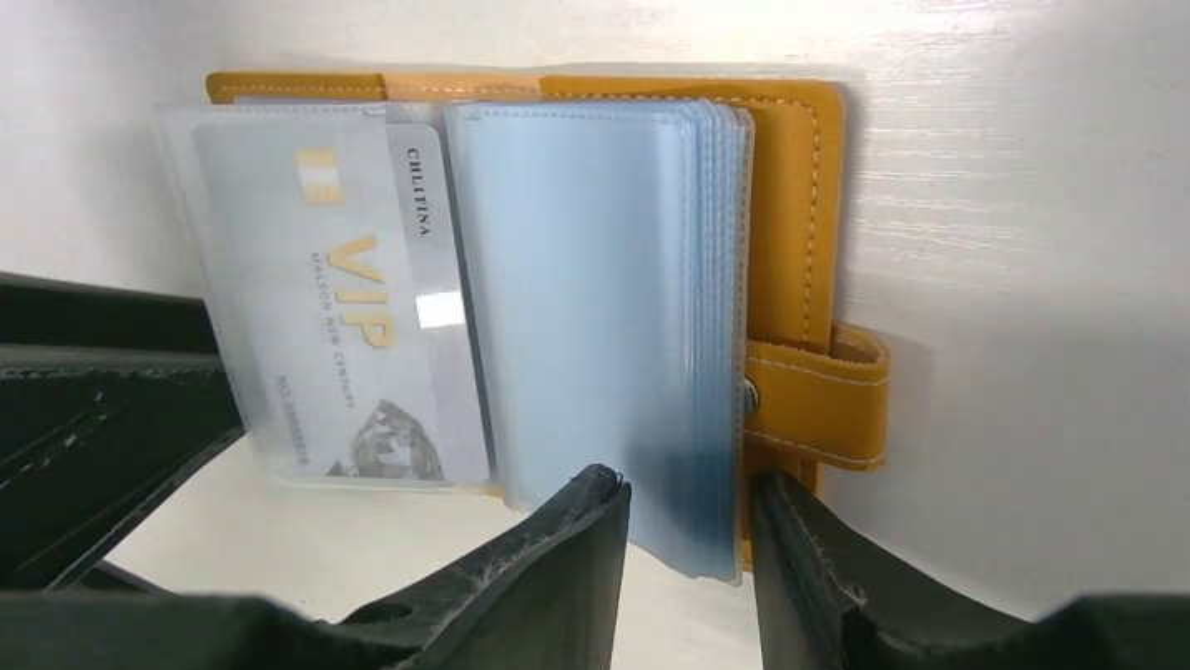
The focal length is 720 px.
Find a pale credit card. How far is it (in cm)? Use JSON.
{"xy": [334, 270], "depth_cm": 16.3}
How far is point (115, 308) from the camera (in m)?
0.192
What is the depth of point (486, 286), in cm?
15.6
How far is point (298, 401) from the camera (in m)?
0.179
